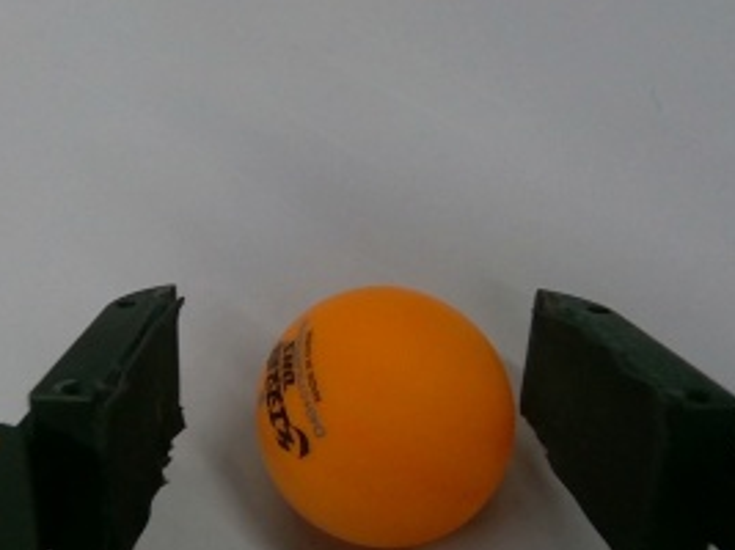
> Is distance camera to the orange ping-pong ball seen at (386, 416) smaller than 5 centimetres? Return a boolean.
False
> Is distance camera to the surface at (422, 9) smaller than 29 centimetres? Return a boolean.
True
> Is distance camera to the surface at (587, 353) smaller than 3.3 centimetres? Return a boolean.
False
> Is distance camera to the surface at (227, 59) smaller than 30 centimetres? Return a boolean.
True
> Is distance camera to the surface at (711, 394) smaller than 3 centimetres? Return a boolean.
False
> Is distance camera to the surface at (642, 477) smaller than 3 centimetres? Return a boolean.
False
